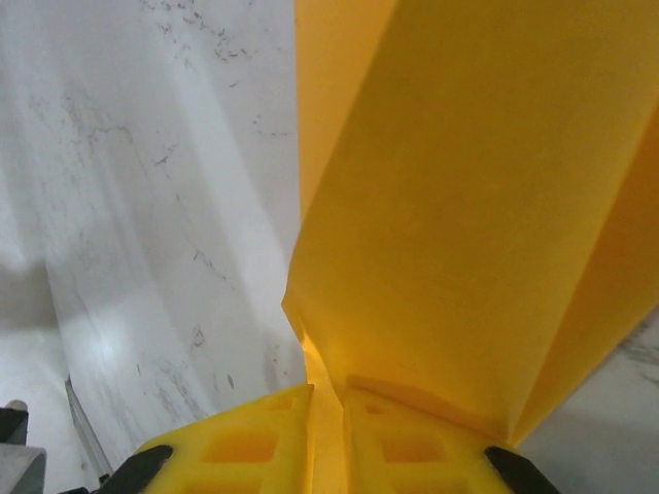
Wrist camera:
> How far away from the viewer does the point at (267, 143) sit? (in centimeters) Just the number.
10.1
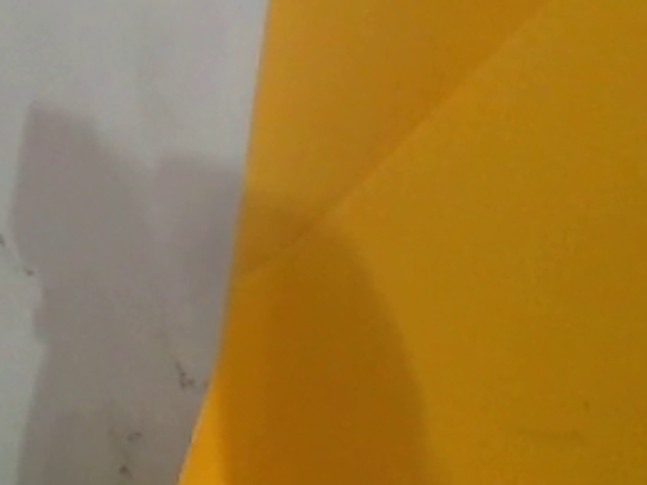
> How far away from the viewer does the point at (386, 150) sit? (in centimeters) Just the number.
8.6
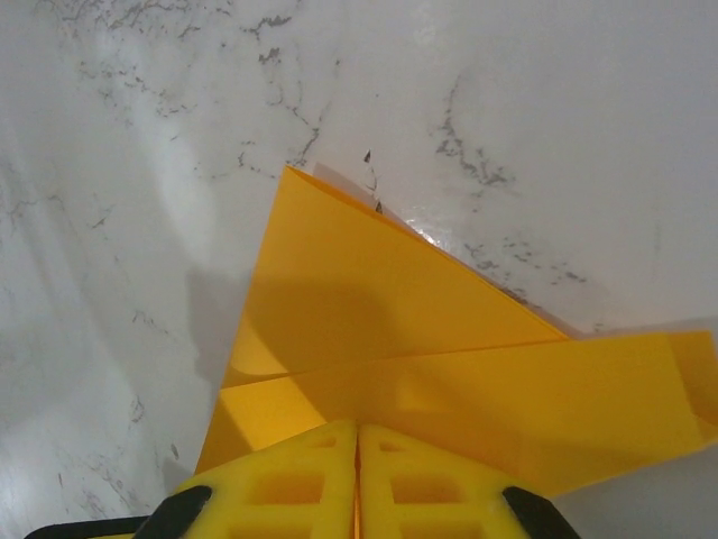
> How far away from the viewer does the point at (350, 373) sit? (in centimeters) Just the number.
9.1
